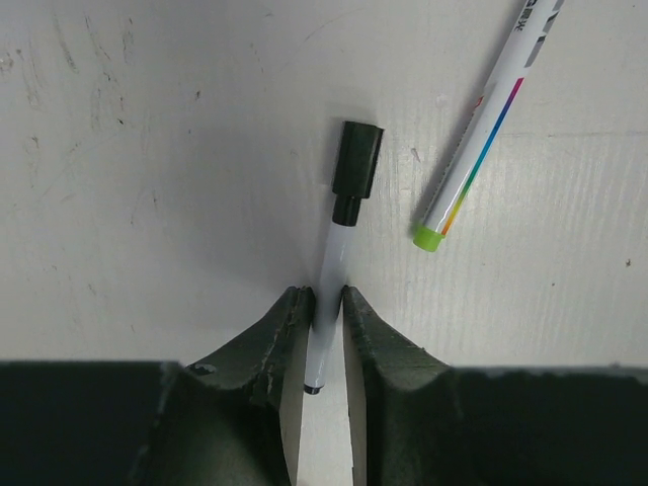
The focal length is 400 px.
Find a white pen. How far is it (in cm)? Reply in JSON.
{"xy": [534, 22], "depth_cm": 11.7}
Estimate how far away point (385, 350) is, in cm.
8.5
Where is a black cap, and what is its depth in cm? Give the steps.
Position in the image: (360, 137)
Opposite edges: (344, 225), (364, 124)
Apparent size = √((364 − 344)² + (225 − 124)²) = 103 px
Real size ≈ 3.5 cm
Depth = focal length × real size ÷ apparent size = 400 × 3.5 ÷ 103 = 13.6 cm
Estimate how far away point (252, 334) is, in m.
0.095
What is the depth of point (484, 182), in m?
0.140
